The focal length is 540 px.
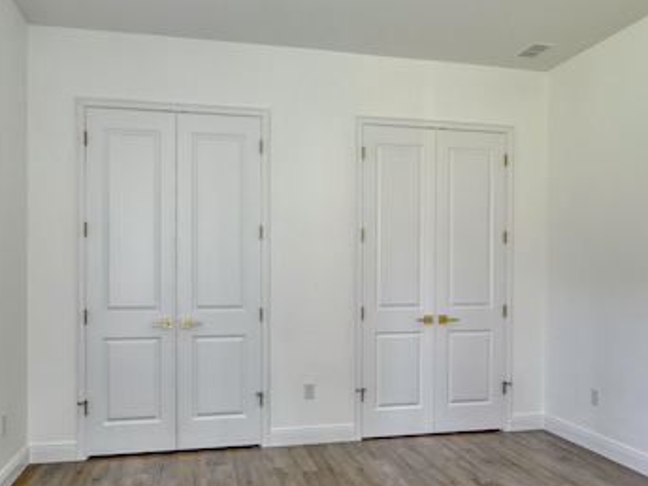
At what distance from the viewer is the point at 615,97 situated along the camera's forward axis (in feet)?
12.0

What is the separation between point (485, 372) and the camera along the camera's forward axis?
415 cm

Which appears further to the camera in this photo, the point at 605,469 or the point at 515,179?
the point at 515,179

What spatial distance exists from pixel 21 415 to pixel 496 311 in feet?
11.1

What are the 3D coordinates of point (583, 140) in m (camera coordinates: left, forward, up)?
(-1.91, 3.94, 0.74)

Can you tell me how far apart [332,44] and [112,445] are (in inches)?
123

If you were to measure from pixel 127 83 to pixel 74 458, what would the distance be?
250 cm

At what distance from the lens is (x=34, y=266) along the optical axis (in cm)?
357

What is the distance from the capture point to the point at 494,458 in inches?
139

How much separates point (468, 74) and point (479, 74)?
97mm

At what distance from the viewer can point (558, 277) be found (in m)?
4.13

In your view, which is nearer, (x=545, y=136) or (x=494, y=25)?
(x=494, y=25)

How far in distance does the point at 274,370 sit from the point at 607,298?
2.37 m

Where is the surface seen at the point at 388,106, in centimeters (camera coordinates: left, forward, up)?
(-50, 412, 101)

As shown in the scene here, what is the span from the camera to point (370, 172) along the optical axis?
4.06m

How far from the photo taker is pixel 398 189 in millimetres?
4099

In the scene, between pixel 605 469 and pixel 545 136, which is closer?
pixel 605 469

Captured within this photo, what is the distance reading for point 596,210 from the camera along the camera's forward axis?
3764mm

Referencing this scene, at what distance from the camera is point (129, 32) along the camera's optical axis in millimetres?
3755

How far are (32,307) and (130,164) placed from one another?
112 centimetres

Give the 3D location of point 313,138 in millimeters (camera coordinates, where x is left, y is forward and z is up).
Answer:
(65, 3982, 745)
